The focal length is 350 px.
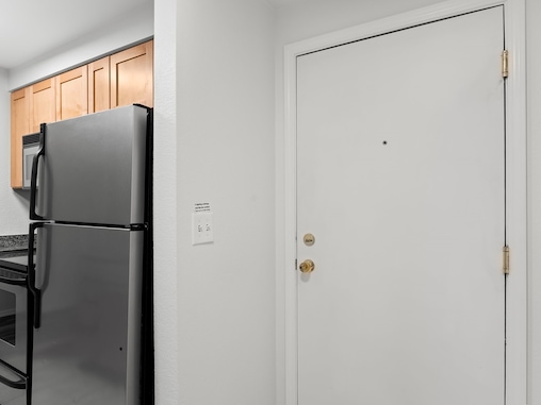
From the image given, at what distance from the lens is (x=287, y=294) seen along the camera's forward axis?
6.27ft

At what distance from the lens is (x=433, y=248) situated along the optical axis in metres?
1.57

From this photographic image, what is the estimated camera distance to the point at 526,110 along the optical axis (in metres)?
1.40

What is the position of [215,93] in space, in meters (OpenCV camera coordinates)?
(-0.24, -0.48, 1.52)

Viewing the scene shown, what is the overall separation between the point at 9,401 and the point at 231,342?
1528 mm

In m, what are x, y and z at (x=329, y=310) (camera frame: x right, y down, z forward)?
(0.30, 0.56, 1.80)

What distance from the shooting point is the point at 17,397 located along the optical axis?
1.94 m

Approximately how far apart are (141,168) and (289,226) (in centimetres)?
86

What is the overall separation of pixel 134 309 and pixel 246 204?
687 millimetres

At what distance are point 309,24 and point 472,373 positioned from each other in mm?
1812

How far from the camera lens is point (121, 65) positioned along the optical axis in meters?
2.01

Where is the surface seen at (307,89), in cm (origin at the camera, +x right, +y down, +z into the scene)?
(19, -59, 184)

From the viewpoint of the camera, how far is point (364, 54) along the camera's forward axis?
67.0 inches

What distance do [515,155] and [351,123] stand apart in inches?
26.7

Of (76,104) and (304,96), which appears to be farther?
(76,104)

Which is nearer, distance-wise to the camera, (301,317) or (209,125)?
(209,125)

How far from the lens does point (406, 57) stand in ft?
5.31

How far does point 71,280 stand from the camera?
1560 millimetres

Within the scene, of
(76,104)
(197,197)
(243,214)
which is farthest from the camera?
(76,104)

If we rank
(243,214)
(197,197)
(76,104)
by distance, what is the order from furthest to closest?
(76,104)
(243,214)
(197,197)

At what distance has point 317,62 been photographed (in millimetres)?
1815

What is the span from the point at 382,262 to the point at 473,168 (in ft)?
1.83

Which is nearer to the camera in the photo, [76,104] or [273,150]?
[273,150]
